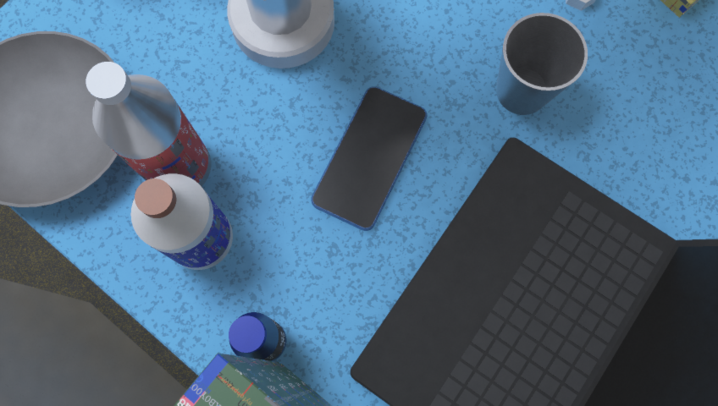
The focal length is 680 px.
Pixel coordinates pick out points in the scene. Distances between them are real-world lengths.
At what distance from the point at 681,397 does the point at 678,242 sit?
0.195 metres

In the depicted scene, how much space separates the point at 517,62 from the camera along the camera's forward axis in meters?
0.741

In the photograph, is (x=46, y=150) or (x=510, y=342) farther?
(x=46, y=150)

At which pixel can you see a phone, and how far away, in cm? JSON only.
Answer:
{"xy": [369, 158], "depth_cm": 72.2}

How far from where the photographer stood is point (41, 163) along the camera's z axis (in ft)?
2.372

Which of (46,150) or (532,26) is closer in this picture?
(532,26)

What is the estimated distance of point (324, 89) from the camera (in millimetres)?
749

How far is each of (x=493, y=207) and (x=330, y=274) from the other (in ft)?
0.593

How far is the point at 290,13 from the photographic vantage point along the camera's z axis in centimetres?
69.3

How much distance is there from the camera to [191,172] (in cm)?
67.4

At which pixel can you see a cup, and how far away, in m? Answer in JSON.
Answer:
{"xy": [538, 62], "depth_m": 0.735}

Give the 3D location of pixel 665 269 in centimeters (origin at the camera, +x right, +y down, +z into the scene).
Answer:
(30.5, 6.6, 68.1)

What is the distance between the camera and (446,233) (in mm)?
699

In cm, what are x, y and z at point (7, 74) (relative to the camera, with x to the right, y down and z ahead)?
(-37.6, -13.8, 73.1)

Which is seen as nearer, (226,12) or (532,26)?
(532,26)

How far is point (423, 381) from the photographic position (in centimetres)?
66.3

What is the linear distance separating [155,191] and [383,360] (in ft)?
0.904

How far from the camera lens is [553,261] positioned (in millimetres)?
691

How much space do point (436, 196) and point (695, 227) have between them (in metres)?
0.271

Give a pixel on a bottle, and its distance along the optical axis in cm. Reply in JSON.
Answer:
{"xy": [256, 337], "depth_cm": 56.6}
